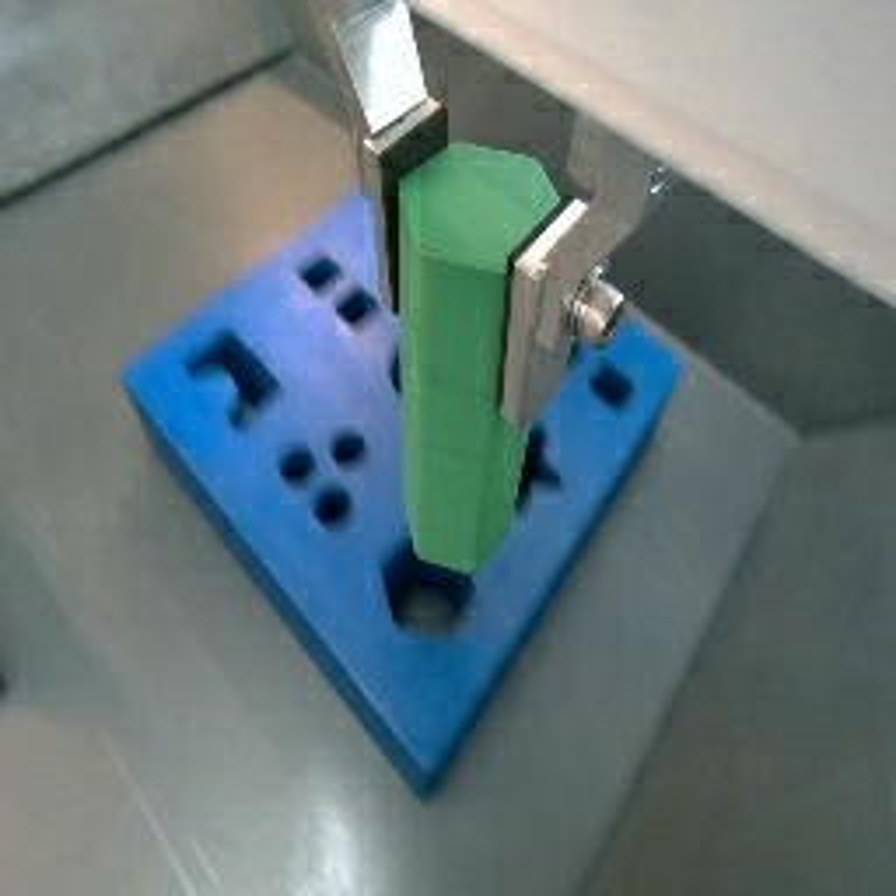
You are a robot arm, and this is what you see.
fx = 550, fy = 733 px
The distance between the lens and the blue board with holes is 28.8 cm.
